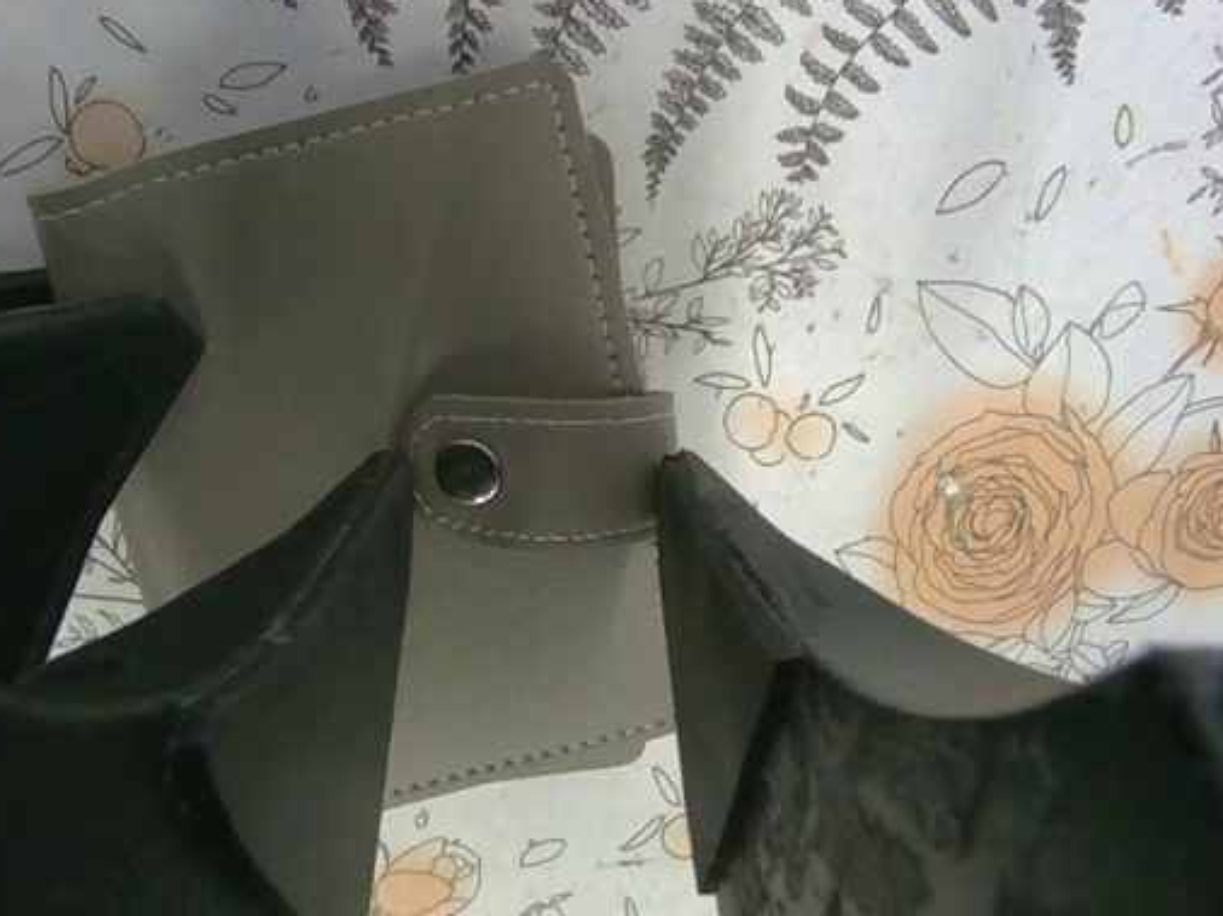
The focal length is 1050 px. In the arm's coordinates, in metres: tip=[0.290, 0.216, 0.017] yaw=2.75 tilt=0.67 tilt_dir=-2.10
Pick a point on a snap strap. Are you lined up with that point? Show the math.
Snap strap: pixel (532, 467)
Spot straight below the gripper: (531, 469)
Gap right in the image ≈ 0.000 m
Gap up in the image ≈ 0.001 m
Image right, in the arm's axes = (cos(yaw), sin(yaw)) = (cos(2.75), sin(2.75)) = (-0.924, 0.382)
Image up, in the arm's axes = (-sin(yaw), cos(yaw)) = (-0.382, -0.924)
Move = gap right * image right + gap up * image up = 0.000 * (-0.924, 0.382) + 0.001 * (-0.382, -0.924) = (0.000, -0.001) m
New position = tip + move = (0.290, 0.216) + (0.000, -0.001) = (0.290, 0.215) m
Length of the move = sqrt(0.000^2 + (-0.001)^2) = 0.001 m
Lined up (within 0.02 m)? 0.001 < 0.02, so yes
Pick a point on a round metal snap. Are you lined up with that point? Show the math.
Round metal snap: pixel (467, 467)
Spot straight below the gripper: (531, 469)
Gap right in the image ≈ -0.010 m
Gap up in the image ≈ 0.000 m
Image right, in the arm's axes = (cos(yaw), sin(yaw)) = (cos(2.75), sin(2.75)) = (-0.924, 0.382)
Image up, in the arm's axes = (-sin(yaw), cos(yaw)) = (-0.382, -0.924)
Move = gap right * image right + gap up * image up = -0.010 * (-0.924, 0.382) + 0.000 * (-0.382, -0.924) = (0.009, -0.004) m
New position = tip + move = (0.290, 0.216) + (0.009, -0.004) = (0.299, 0.212) m
Length of the move = sqrt(0.009^2 + (-0.004)^2) = 0.010 m
Lined up (within 0.02 m)? 0.010 < 0.02, so yes
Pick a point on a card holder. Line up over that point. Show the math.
Card holder: pixel (375, 240)
Spot straight below the gripper: (531, 469)
Gap right in the image ≈ -0.022 m
Gap up in the image ≈ 0.033 m
Image right, in the arm's axes = (cos(yaw), sin(yaw)) = (cos(2.75), sin(2.75)) = (-0.924, 0.382)
Image up, in the arm's axes = (-sin(yaw), cos(yaw)) = (-0.382, -0.924)
Move = gap right * image right + gap up * image up = -0.022 * (-0.924, 0.382) + 0.033 * (-0.382, -0.924) = (0.008, -0.039) m
New position = tip + move = (0.290, 0.216) + (0.008, -0.039) = (0.298, 0.177) m
Length of the move = sqrt(0.008^2 + (-0.039)^2) = 0.040 m
Lined up before moving (within 0.02 m)? 0.040 >= 0.02, so no
